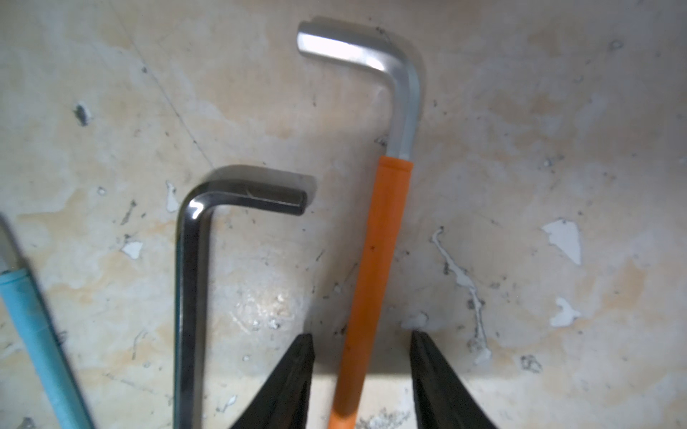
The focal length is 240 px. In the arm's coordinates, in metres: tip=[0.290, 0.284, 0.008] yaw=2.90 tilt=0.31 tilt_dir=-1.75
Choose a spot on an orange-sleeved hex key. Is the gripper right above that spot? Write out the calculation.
Orange-sleeved hex key: pixel (327, 42)
Spot straight below the gripper: (351, 348)
Gap right in the picture ≈ -0.008 m
Gap up in the picture ≈ 0.100 m
Picture right, in the arm's axes = (cos(yaw), sin(yaw)) = (cos(2.90), sin(2.90)) = (-0.971, 0.239)
Picture up, in the arm's axes = (-sin(yaw), cos(yaw)) = (-0.239, -0.971)
Move = gap right × picture right + gap up × picture up = -0.008 × (-0.971, 0.239) + 0.100 × (-0.239, -0.971) = (-0.016, -0.099) m
Target = tip + move = (0.290, 0.284) + (-0.016, -0.099) = (0.274, 0.185) m
Distance to move = √((-0.016)² + (-0.099)²) = 0.100 m
Lined up (within 0.02 m)? 0.100 ≥ 0.02, so no
